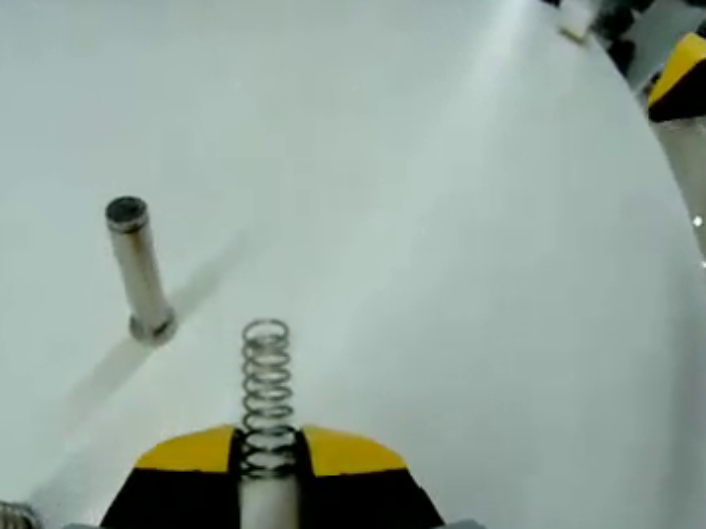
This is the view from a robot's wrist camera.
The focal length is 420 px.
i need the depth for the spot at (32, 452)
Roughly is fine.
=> 9cm or so.
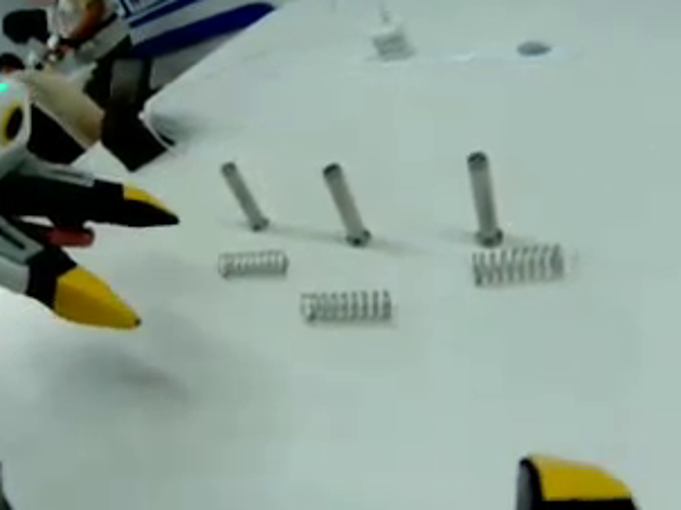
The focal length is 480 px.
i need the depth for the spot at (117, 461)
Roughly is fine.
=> 24cm or so.
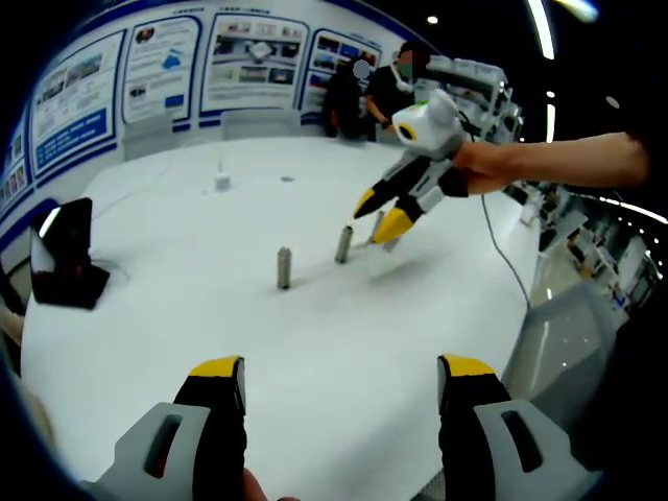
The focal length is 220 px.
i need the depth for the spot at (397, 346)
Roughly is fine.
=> 23cm or so.
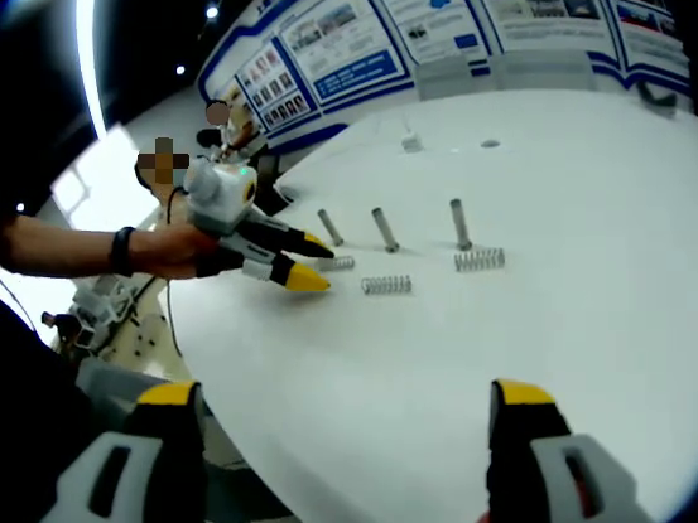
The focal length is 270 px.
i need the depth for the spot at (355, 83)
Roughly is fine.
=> 216cm or so.
